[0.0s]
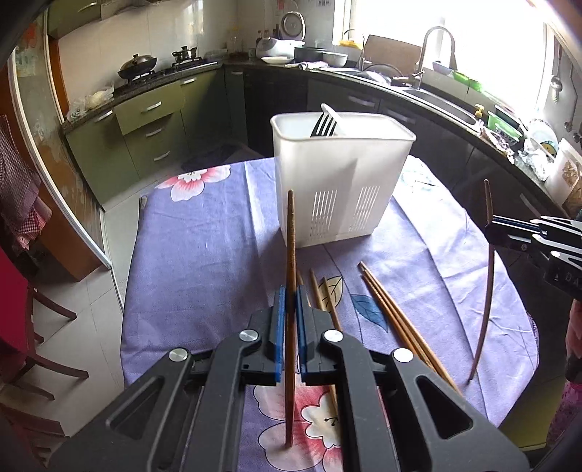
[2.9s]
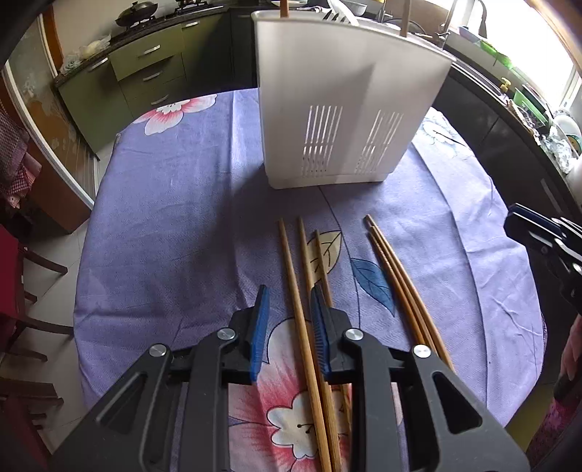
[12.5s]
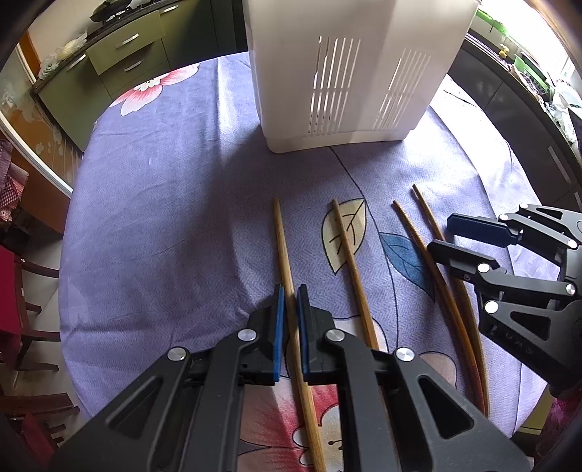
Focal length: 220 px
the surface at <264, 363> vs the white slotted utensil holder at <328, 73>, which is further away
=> The white slotted utensil holder at <328, 73>.
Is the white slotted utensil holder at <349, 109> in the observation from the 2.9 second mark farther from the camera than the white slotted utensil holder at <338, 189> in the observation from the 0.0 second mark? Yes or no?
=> No.
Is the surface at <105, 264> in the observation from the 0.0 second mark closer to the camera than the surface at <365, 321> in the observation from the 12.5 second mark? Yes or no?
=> No.
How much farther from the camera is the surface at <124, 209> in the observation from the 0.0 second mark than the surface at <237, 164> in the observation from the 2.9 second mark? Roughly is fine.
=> 1144 mm.
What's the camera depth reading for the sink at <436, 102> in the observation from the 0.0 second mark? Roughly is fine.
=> About 817 mm.
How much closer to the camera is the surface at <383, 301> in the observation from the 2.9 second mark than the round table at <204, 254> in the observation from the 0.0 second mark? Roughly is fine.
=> 115 mm.
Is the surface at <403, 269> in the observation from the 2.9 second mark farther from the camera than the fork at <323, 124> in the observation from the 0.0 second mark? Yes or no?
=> No.
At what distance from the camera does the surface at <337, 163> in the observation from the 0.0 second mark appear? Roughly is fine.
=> About 197 mm.
